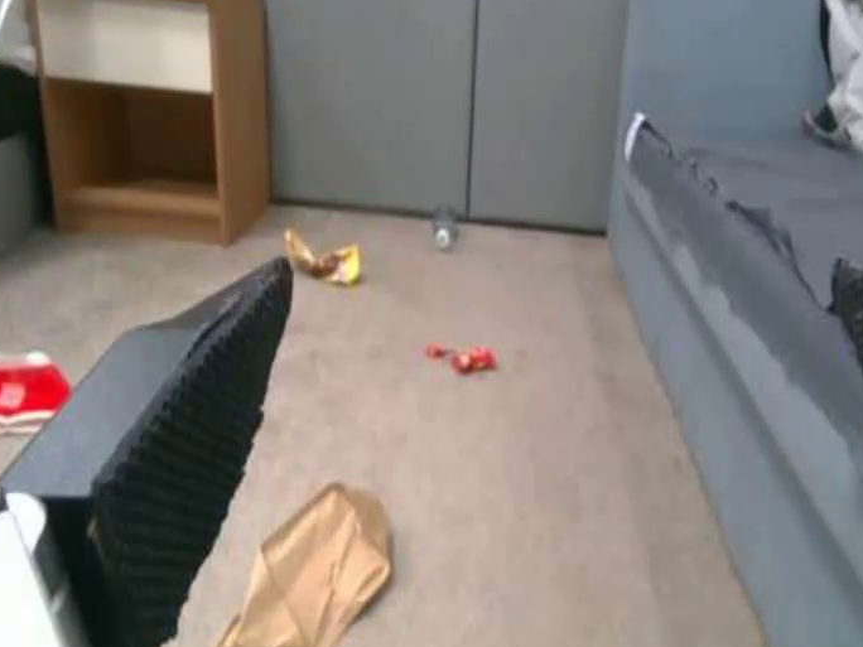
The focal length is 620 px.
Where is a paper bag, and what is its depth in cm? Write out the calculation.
Pixel: (323, 565)
Endpoints: (260, 550), (350, 625)
Apparent size = √((350 - 260)² + (625 - 550)²) = 117 px
Physical size ≈ 12.7 cm
Distance from the camera = focal length · physical size / apparent size = 620 · 12.7 / 117 = 67.3 cm
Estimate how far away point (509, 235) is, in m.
1.770
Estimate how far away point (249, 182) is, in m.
1.629
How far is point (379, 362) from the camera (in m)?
1.112
